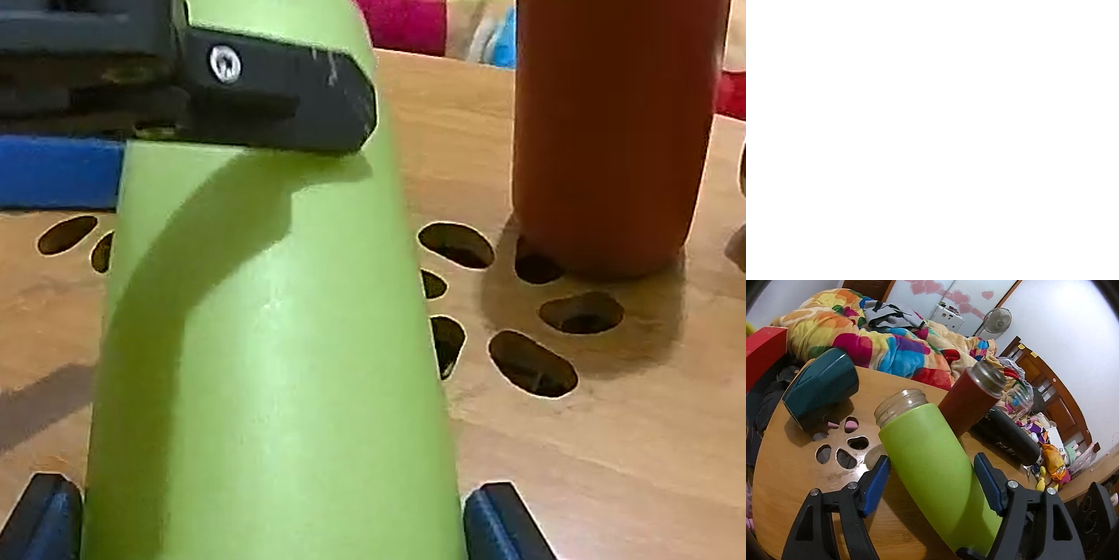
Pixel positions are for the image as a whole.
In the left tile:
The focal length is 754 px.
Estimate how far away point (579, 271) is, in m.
0.22
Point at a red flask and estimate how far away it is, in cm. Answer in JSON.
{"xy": [622, 86], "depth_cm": 17.0}
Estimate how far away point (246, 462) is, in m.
0.10
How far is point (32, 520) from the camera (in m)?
0.10
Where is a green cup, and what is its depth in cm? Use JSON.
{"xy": [270, 378], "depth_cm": 10.9}
